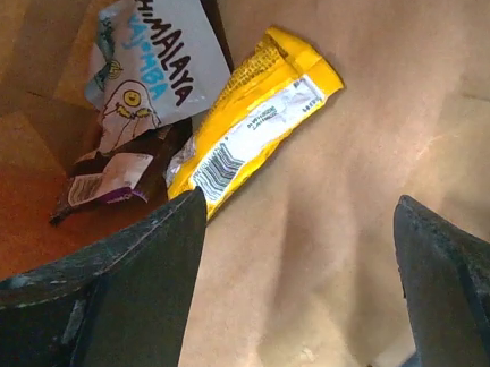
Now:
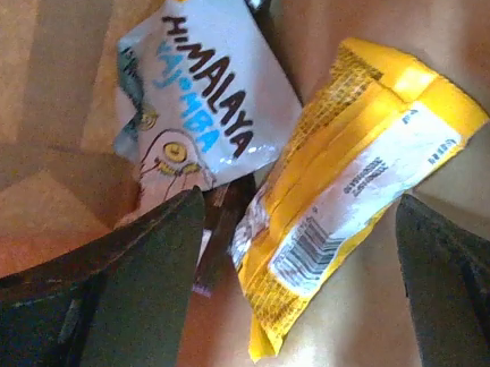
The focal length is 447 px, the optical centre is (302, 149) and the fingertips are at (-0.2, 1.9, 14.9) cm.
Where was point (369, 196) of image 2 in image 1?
[262, 130]
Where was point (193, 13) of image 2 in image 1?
out of view
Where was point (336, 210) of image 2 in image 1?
[240, 139]
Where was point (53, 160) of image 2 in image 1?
[29, 102]
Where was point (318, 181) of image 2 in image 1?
[232, 119]
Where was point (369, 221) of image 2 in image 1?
[261, 150]
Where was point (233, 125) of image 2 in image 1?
[178, 80]
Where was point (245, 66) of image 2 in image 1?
[192, 38]
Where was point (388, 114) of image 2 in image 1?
[285, 79]
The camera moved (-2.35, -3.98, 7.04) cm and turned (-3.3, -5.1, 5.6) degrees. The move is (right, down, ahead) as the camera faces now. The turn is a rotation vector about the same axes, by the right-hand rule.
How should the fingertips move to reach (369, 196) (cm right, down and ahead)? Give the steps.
In image 1: (262, 130)
Lens distortion: small
Corrected for the turn = (262, 130) rotated by (3.3, 5.1, -5.6) degrees = (299, 106)
Parallax in y = 106 - 196 = -90 px
Pixels from centre = 106 - 149 = -43 px
Depth = (focal length · move down - pixels from centre · move ahead) / parallax = (447 · (-3.98) - (-43) · 7.04) / (-90) = (-1779.06 - (-302.72)) / (-90) = -1476.34 / (-90) = 16.4 cm
Right of the camera = (x - centre x) · depth / focal length = (369 - 302) · 16.4 / 447 = 2.5 cm
Down from the camera = (y - centre y) · depth / focal length = (196 - 149) · 16.4 / 447 = 1.7 cm
Offset = (right, down, depth) - fingertips = (2.5, 1.7, 16.4) - (-0.2, 1.9, 14.9) = (2.7, -0.2, 1.5) cm
Would the fingertips close on that exact spot? maybe
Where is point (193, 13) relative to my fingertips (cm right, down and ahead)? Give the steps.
In image 1: out of view, so can't triangulate
Depth by eye ≈ 20.2 cm
Right of the camera = (x - centre x) · depth / focal length = (193 - 302) · 20.2 / 447 = -4.9 cm
Down from the camera = (y - centre y) · depth / focal length = (13 - 149) · 20.2 / 447 = -6.1 cm
Offset = (right, down, depth) - fingertips = (-4.9, -6.1, 20.2) - (-0.2, 1.9, 14.9) = (-4.7, -8.0, 5.3) cm
Would the fingertips close on that exact spot? no
